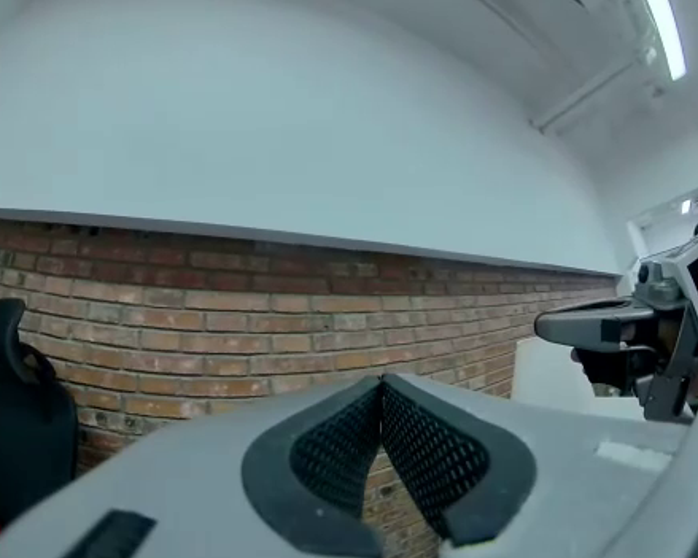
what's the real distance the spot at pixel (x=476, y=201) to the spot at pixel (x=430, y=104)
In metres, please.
That's roughly 0.579 metres.
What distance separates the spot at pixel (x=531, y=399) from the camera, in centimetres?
Looks like 43.9 centimetres.
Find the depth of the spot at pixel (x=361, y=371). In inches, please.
Maybe 30.0 inches.
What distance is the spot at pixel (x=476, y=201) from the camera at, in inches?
It's 37.2 inches away.
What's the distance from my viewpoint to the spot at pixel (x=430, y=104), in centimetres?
Depth: 100.0 centimetres.
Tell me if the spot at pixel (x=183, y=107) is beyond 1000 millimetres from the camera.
no
